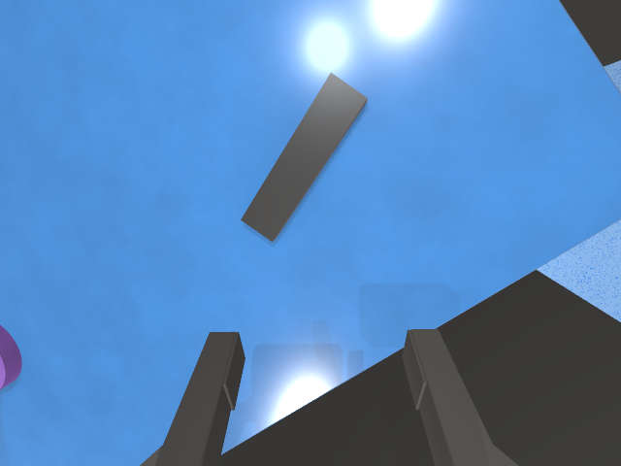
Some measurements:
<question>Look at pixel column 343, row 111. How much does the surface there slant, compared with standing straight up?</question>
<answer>90 deg</answer>
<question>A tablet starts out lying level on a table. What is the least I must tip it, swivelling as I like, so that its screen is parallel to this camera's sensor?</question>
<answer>16 deg</answer>
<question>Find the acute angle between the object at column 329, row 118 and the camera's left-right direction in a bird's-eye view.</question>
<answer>56 deg</answer>
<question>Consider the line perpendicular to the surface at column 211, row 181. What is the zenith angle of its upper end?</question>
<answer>0 deg</answer>
